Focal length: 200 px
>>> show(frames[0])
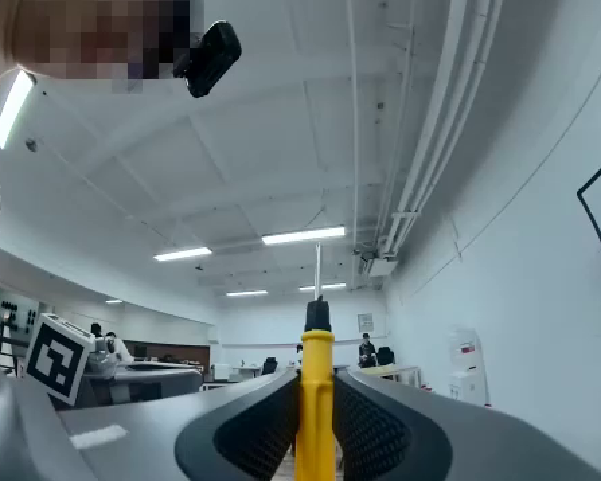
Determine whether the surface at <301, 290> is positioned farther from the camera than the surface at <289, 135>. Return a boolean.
True

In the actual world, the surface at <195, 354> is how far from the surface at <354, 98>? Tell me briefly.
About 22.1 ft.

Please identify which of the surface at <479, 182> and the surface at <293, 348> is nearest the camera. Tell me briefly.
The surface at <479, 182> is closer.

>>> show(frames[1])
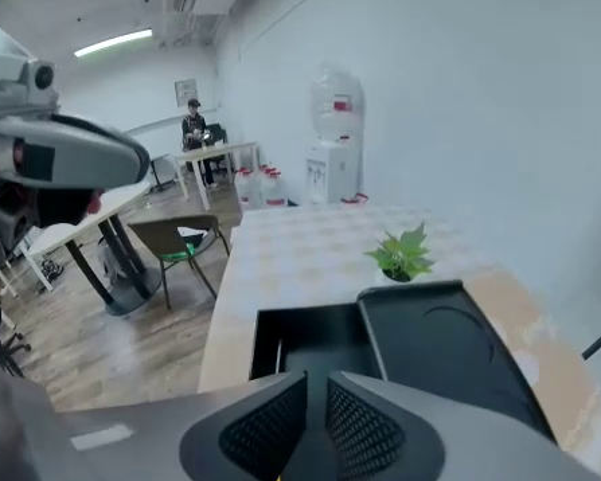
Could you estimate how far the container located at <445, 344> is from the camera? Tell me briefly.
0.5 ft.

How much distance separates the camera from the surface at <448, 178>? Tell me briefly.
Maybe 2.8 ft.

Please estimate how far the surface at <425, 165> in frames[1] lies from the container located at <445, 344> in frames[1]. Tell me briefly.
They're about 3.5 ft apart.

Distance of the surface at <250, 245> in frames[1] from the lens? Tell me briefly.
Depth: 1.5 ft.

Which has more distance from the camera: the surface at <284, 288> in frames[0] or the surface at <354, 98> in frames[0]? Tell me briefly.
The surface at <284, 288> in frames[0].

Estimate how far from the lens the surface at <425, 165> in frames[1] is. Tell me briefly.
Estimated at 3.1 ft.

